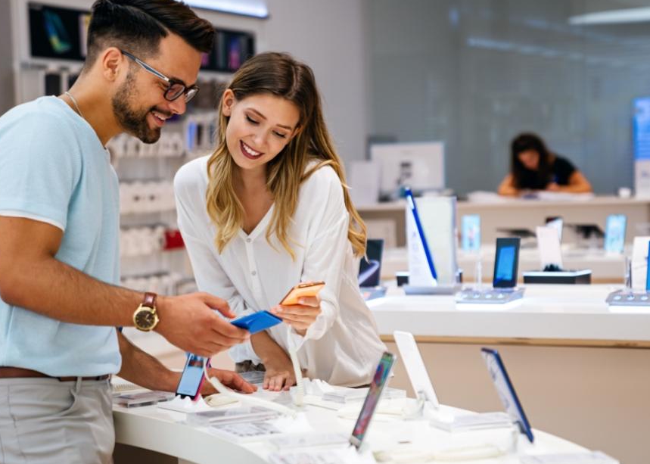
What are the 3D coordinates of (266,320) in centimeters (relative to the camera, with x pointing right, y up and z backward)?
(-12, -18, -183)

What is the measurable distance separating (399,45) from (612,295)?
25.6 ft

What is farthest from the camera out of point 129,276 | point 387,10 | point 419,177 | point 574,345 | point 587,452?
point 387,10

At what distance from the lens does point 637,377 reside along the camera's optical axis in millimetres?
3051

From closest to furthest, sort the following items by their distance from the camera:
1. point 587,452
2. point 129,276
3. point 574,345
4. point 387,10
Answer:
1. point 587,452
2. point 574,345
3. point 129,276
4. point 387,10

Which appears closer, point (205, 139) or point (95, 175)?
point (95, 175)

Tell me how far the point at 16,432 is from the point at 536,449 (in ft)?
3.12

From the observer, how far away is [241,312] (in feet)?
7.66

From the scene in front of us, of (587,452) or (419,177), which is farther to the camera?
(419,177)

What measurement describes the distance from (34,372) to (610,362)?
2064 mm

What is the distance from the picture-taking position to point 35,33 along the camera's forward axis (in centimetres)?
592

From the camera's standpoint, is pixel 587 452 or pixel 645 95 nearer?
pixel 587 452

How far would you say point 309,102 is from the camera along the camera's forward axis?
7.72ft

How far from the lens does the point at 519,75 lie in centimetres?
1025

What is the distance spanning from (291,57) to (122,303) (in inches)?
39.8

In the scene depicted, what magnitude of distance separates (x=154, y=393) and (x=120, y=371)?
0.43 ft

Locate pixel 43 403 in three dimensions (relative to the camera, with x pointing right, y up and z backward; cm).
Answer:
(-52, -31, -168)

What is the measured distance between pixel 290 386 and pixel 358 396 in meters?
0.25

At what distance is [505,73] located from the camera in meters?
10.3

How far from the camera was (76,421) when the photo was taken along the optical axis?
174 cm

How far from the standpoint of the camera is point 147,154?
6.43m

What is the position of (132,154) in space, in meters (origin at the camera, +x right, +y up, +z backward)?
(-1.33, 0.54, -6.28)

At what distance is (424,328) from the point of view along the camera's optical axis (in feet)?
10.7
